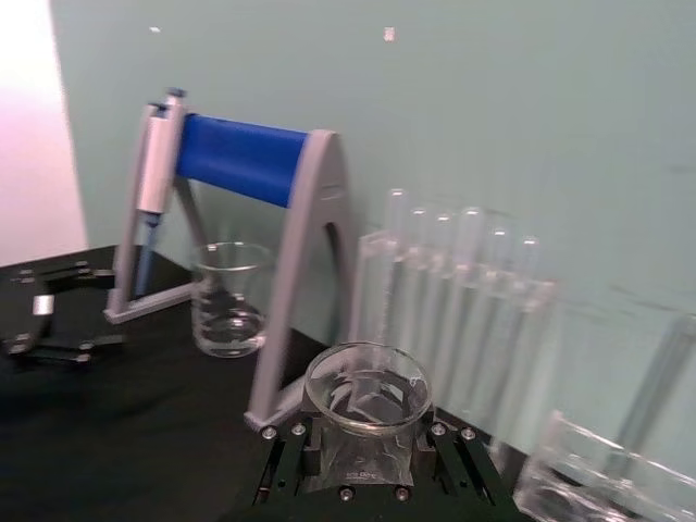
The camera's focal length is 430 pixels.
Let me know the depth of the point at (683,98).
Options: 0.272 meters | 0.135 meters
0.272 meters

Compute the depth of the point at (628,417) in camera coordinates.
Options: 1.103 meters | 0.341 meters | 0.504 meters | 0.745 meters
0.341 meters

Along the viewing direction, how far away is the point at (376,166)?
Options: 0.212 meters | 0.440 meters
0.440 meters

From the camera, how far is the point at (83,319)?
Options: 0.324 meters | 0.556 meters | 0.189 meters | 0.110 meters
0.556 meters

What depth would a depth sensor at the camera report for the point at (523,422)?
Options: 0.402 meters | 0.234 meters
0.402 meters

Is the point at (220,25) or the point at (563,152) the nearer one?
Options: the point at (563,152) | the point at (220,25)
the point at (563,152)

